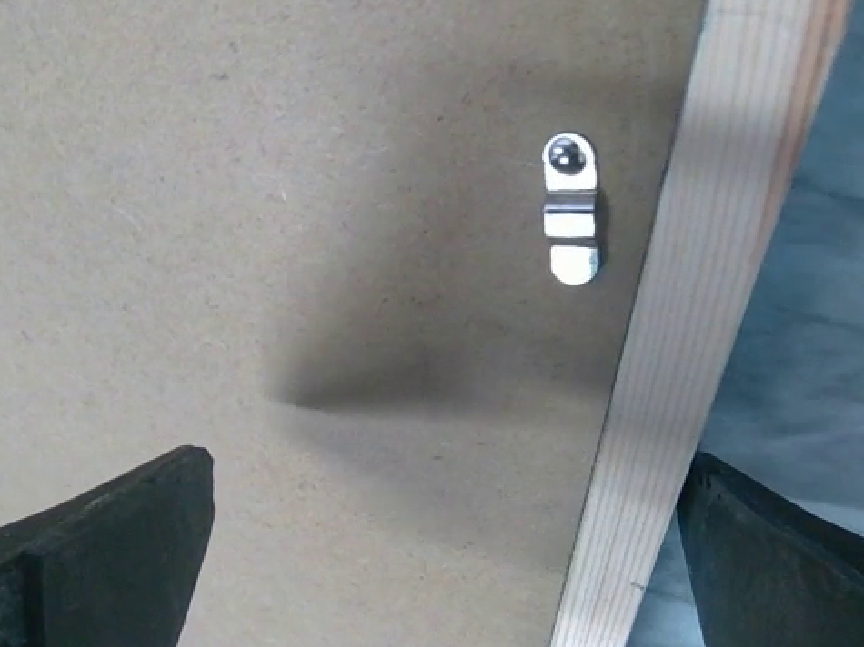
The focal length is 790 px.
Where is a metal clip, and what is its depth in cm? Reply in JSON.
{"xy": [572, 229], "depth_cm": 12.5}
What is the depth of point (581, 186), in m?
0.121
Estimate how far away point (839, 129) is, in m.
0.109
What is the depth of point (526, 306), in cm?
13.7
